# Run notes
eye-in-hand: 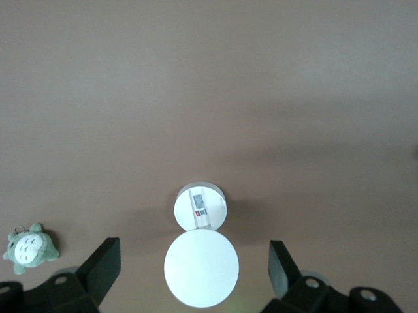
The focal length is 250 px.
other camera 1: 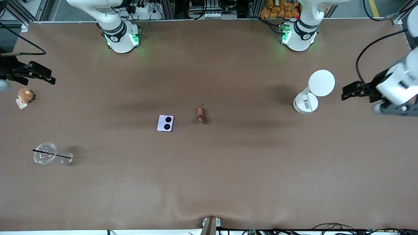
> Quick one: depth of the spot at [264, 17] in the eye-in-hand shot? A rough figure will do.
About 50 cm.
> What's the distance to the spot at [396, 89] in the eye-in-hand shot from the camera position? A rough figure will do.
About 54 cm.
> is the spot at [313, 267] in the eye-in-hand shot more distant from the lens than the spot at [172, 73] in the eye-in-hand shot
Yes.
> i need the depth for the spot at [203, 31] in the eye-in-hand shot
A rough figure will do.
About 50 cm.
